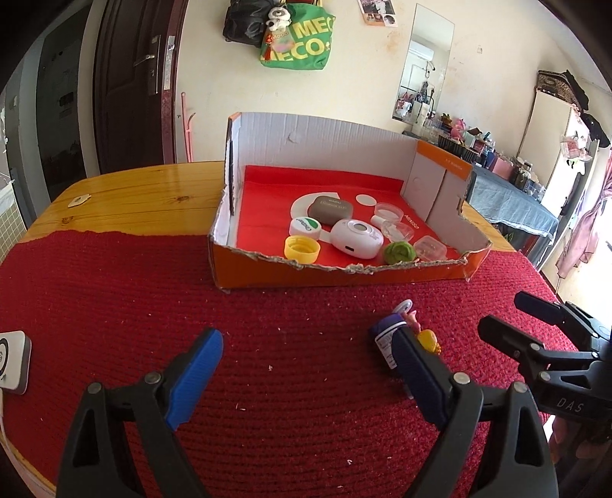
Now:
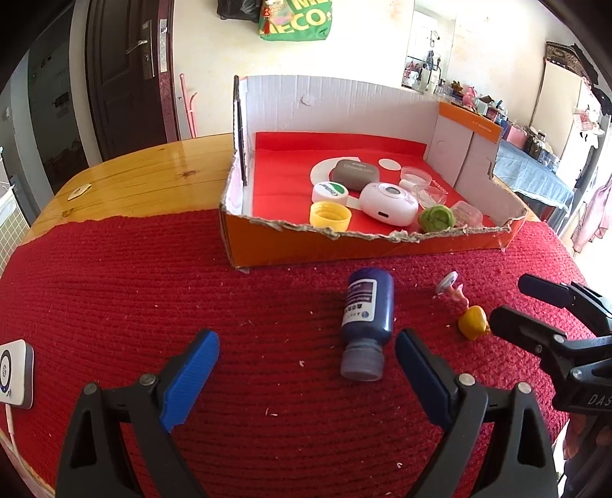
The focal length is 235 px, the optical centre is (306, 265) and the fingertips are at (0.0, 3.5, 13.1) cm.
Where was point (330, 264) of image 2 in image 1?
[298, 290]
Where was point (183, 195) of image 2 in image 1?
[176, 219]
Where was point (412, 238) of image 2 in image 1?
[366, 270]
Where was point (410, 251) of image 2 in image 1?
[371, 281]
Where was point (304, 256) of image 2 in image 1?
[276, 282]
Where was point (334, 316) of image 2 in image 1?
[299, 333]
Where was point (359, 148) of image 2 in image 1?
[339, 183]
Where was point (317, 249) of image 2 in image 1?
[287, 277]
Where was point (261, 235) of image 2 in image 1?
[240, 263]
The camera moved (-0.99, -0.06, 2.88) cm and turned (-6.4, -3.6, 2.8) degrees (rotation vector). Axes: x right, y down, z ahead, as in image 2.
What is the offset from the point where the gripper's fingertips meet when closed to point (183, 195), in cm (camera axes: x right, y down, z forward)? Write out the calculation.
In image 1: (176, 219)
Lens distortion: too large to triangulate
Depth by eye ≈ 22.0 cm
Right of the camera ≈ -13.3 cm
Down from the camera ≈ -7.5 cm
Offset = (right, down, depth) - fingertips = (-13.3, -7.5, 22.0) - (0.0, 3.5, 13.1) = (-13.3, -11.0, 8.9) cm
Between the fingers? no
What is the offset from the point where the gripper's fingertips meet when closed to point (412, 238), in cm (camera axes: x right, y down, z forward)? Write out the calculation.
In image 1: (366, 270)
Lens distortion: too large to triangulate
Depth by eye ≈ 12.2 cm
Right of the camera ≈ 6.0 cm
Down from the camera ≈ -1.6 cm
Offset = (right, down, depth) - fingertips = (6.0, -1.6, 12.2) - (0.0, 3.5, 13.1) = (6.0, -5.1, -0.9) cm
Between the fingers? no
